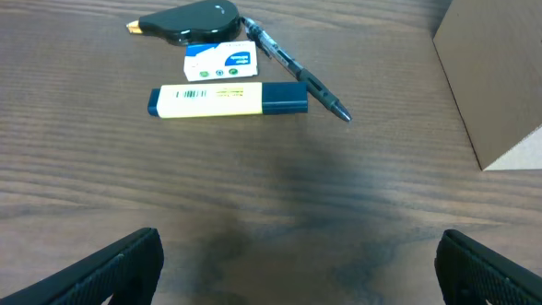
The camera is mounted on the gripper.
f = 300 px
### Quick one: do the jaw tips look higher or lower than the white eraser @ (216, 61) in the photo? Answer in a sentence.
In the photo, the jaw tips appear lower than the white eraser @ (216, 61).

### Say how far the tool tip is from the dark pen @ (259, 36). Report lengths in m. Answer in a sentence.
The dark pen @ (259, 36) lies roughly 0.207 meters from the fingertips.

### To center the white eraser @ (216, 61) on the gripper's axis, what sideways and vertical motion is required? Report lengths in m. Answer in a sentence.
To center the white eraser @ (216, 61) on the tool axis, the gripper moves 0.063 meters left and 0.025 meters up.

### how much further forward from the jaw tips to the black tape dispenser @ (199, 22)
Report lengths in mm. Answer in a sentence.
The forward distance from the fingertips along the gripper's pointing direction to the black tape dispenser @ (199, 22) is 200 millimeters.

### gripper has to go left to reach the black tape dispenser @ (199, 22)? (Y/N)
Y

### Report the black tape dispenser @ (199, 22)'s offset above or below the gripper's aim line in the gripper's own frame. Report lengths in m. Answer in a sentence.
For the arm to point straight at the black tape dispenser @ (199, 22), its up/down shift in the tool frame is 0.050 meters up.

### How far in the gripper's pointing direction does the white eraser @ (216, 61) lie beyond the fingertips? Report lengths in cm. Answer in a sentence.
The forward distance from the fingertips along the gripper's pointing direction to the white eraser @ (216, 61) is 16.5 centimeters.

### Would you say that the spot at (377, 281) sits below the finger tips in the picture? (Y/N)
Y.

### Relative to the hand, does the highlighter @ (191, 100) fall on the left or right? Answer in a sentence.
Relative to my fingers, the highlighter @ (191, 100) is on my left.

